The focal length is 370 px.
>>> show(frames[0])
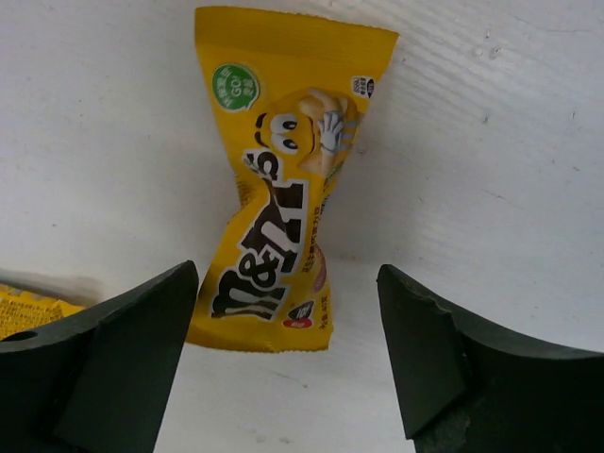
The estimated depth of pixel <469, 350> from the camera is 7.2 centimeters.
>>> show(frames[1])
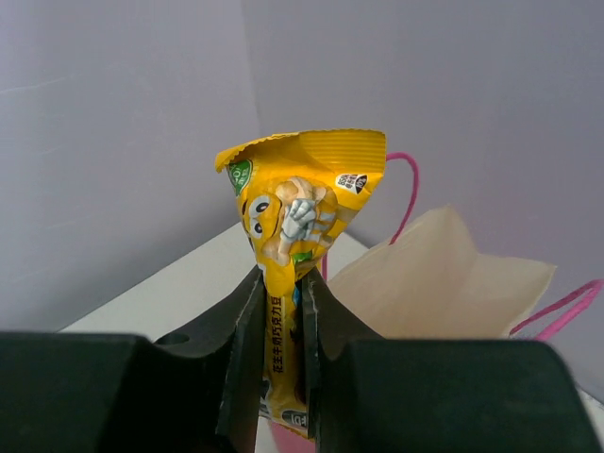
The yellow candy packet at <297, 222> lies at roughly 11.4 centimeters from the camera.
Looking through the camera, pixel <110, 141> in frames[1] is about 51.7 centimeters away.
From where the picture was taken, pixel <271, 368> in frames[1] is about 11.1 centimeters away.
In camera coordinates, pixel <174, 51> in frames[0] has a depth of 14.2 centimeters.
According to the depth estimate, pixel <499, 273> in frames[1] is 29.2 centimeters from the camera.
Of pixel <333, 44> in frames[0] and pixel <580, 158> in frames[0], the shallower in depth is pixel <333, 44> in frames[0].
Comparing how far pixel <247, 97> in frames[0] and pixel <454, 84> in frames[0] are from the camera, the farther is pixel <454, 84> in frames[0].
